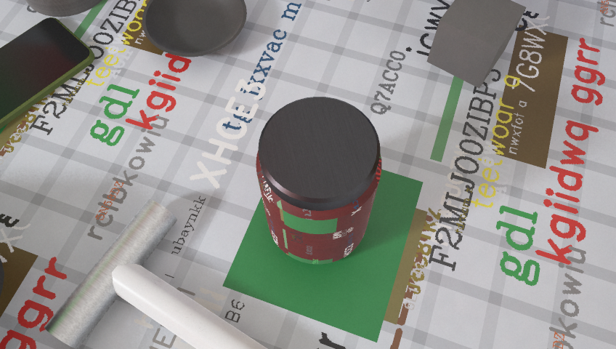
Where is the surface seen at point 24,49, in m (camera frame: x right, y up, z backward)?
(-0.259, 0.114, -0.464)

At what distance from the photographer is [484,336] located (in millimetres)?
357

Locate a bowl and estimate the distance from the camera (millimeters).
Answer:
[193,25], 481 millimeters

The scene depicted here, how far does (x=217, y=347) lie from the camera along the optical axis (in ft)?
1.09

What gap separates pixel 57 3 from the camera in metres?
0.48

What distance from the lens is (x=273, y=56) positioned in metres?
0.47

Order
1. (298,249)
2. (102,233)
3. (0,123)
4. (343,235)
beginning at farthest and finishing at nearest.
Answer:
1. (0,123)
2. (102,233)
3. (298,249)
4. (343,235)

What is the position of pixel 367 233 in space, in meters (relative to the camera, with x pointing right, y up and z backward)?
(0.046, -0.046, -0.391)

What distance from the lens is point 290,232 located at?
1.068 ft

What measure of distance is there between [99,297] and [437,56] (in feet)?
1.10

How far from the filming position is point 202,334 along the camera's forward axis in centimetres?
33.5

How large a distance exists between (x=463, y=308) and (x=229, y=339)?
166 millimetres

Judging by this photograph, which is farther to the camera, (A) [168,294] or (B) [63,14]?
(B) [63,14]

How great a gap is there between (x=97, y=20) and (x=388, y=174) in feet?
1.03

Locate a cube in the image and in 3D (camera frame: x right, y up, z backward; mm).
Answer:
(473,37), at (134, 110, -410)

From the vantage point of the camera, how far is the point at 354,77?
0.46m

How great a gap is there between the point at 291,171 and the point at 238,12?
0.25 m

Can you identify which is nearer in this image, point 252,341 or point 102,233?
point 252,341

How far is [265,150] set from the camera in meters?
0.29
